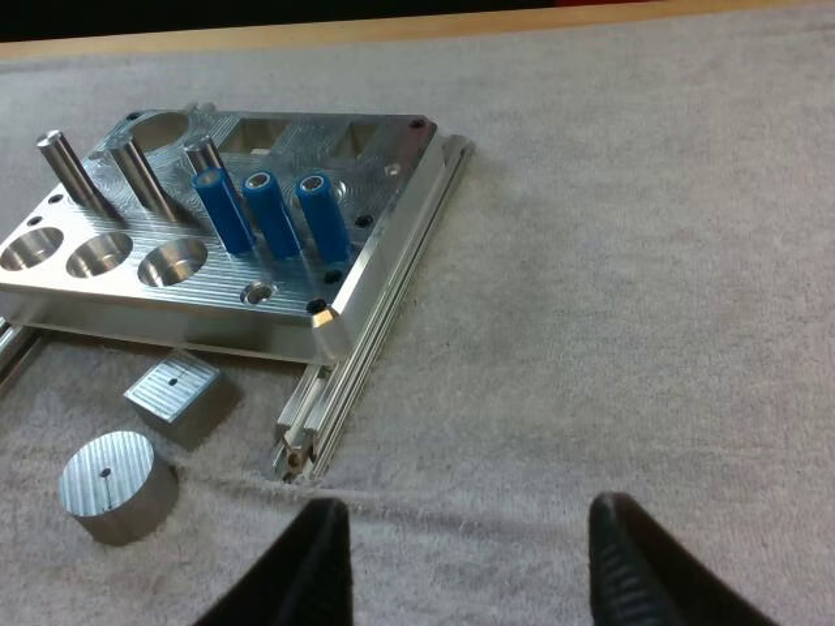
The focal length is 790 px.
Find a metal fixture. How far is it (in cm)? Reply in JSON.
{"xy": [118, 488], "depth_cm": 38.6}
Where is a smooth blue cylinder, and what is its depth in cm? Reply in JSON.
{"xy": [315, 189], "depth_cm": 39.7}
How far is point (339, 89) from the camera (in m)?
0.672
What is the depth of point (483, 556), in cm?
35.6
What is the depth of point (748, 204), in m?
0.481
